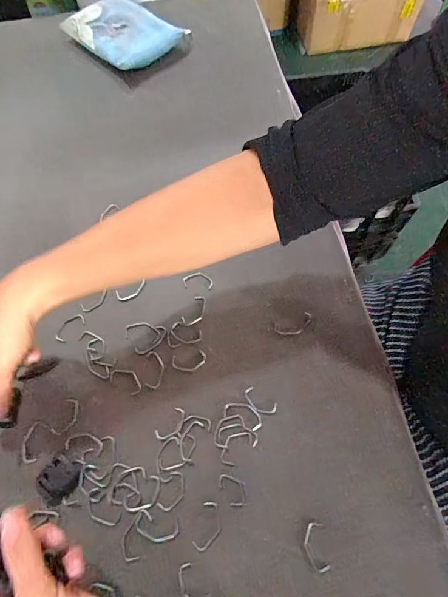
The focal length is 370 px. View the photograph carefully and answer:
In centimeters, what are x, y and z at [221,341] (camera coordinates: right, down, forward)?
(-0.2, 4.5, 38.0)

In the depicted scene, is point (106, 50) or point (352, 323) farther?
point (106, 50)

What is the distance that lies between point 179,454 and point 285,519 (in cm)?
10.6

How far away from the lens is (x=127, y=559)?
30.5cm

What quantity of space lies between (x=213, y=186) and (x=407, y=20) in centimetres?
162.0

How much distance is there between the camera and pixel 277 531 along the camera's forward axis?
0.310 m

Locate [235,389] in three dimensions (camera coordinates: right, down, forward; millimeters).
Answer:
(12, 90, 359)

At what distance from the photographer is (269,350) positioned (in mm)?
374

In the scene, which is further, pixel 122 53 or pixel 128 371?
pixel 122 53

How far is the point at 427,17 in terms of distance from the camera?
4.606 feet

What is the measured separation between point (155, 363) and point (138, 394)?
0.111 ft

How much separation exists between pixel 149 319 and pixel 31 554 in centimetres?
21.5

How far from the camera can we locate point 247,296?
0.399 metres

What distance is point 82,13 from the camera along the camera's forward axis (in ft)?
1.865

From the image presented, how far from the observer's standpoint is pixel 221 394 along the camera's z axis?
35.7 cm

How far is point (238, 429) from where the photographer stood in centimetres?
34.3

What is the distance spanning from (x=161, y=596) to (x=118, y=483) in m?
0.092

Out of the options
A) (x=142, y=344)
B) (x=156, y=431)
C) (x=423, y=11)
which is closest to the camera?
(x=156, y=431)

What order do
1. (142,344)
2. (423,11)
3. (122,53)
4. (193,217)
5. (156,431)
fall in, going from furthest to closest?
1. (423,11)
2. (122,53)
3. (142,344)
4. (156,431)
5. (193,217)

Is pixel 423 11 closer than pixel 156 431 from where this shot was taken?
No

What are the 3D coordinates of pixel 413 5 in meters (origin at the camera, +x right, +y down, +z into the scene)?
(0.696, -1.077, 1.341)

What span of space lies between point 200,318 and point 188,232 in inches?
4.56

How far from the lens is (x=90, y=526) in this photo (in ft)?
1.035
